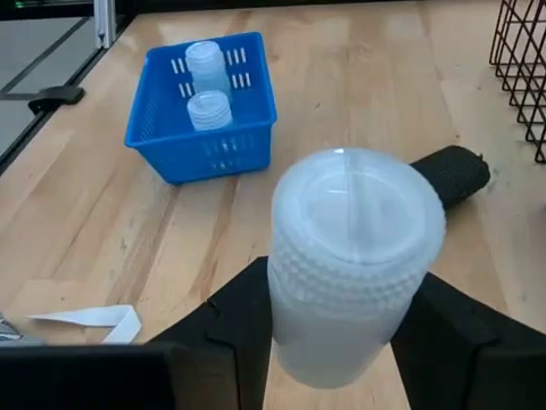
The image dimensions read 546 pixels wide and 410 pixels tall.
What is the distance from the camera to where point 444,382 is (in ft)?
0.22

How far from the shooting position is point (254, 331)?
0.07 metres

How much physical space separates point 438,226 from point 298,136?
0.29m

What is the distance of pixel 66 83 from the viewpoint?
457mm

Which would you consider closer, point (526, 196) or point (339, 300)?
point (339, 300)

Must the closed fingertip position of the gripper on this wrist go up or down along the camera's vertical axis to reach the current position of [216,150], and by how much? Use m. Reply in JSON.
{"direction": "up", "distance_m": 0.061}

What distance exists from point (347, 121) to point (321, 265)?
12.05 inches

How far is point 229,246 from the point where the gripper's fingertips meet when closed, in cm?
17.0

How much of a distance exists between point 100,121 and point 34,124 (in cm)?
7.7

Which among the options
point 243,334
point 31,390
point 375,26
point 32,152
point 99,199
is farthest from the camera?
point 375,26

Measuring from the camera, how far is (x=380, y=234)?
65 mm

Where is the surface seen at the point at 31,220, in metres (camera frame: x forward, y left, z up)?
(0.315, 0.202, -0.013)

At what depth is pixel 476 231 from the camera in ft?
0.83

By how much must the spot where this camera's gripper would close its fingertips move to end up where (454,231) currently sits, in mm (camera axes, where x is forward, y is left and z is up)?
(147, -114, 0)

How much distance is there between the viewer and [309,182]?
7.1 cm

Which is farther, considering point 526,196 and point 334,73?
point 334,73

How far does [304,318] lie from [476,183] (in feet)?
0.75

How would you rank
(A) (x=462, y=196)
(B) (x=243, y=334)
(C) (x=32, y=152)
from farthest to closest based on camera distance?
(C) (x=32, y=152), (A) (x=462, y=196), (B) (x=243, y=334)

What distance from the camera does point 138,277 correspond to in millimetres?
265

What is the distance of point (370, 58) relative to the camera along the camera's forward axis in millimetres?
420

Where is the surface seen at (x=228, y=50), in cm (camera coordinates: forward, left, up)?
(37.2, 4.5, 15.5)

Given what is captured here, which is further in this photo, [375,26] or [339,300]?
[375,26]

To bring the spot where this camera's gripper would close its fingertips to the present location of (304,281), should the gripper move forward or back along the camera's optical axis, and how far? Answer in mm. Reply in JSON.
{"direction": "back", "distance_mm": 41}

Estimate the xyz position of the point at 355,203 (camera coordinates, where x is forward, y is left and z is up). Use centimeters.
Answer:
(6.8, -1.6, 0.0)

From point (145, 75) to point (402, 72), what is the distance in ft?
0.87

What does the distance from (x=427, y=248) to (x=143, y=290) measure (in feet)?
0.76

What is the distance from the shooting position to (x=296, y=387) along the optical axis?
0.20 meters
